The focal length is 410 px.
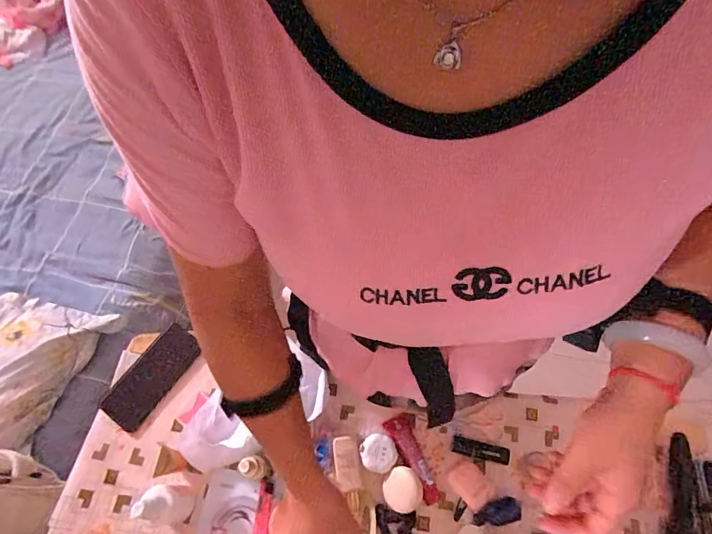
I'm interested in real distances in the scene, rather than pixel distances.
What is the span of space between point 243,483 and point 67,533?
24.5 cm

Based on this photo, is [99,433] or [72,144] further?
[72,144]

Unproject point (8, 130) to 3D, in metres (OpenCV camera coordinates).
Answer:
(-1.096, -0.429, 1.287)

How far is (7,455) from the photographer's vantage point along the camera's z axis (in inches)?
25.63

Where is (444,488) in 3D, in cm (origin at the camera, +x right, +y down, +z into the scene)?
(12.1, 30.4, 55.9)

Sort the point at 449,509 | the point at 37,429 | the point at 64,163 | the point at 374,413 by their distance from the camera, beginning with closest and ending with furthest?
the point at 449,509 → the point at 374,413 → the point at 37,429 → the point at 64,163

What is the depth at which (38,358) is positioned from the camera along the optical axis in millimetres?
818

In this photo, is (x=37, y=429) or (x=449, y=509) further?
(x=37, y=429)

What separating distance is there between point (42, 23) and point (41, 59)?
0.14m

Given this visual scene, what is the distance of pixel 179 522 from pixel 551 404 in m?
0.55

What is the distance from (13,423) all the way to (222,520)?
0.52m

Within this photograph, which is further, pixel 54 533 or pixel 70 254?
pixel 70 254

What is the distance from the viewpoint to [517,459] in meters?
0.57

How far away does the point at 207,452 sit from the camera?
1.881ft

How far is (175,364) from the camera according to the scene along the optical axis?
660mm

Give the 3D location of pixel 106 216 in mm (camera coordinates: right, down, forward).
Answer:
(-666, -136, 1092)

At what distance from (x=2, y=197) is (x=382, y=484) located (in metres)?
1.25

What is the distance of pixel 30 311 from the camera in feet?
2.94

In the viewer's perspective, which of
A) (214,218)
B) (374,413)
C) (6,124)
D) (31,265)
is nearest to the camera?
(214,218)

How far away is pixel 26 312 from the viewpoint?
0.89 metres

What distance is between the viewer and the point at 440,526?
54.0 centimetres

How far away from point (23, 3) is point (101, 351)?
53.05 inches

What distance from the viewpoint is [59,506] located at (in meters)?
0.57
